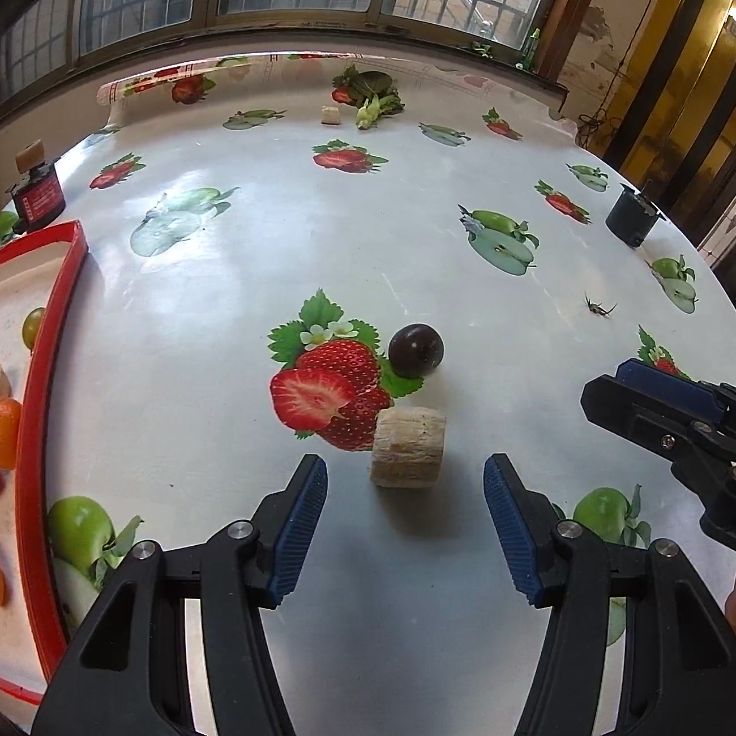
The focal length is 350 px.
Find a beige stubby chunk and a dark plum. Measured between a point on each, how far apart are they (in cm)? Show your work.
Beige stubby chunk: at (409, 447), depth ≈ 12.7 cm
Dark plum: at (415, 350), depth ≈ 16.6 cm
Offset in the image plane ≈ 3.8 cm
Depth offset = 16.6 - 12.7 = 3.9 cm
Total distance = √(offset in the image plane² + depth offset²) = √(3.8² + 3.9²) = 5.4 cm
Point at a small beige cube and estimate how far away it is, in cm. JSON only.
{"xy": [328, 116], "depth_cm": 35.0}
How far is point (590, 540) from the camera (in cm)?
6.9
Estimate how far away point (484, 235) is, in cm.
27.3
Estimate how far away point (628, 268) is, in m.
0.324
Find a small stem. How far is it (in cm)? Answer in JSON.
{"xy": [599, 308], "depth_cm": 25.8}
